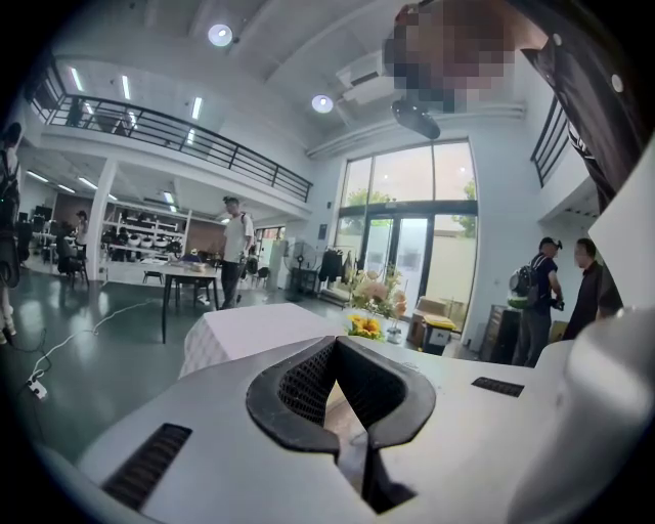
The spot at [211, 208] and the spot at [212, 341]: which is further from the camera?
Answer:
the spot at [211, 208]
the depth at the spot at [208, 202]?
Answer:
about 12.8 ft
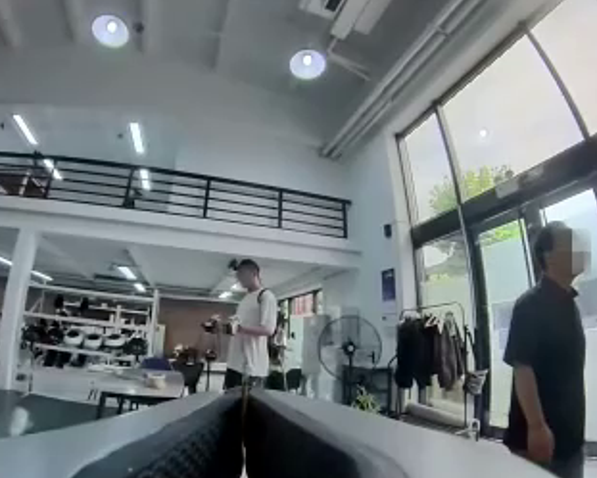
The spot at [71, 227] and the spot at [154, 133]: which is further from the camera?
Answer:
the spot at [154, 133]
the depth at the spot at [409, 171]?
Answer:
about 14.3 ft
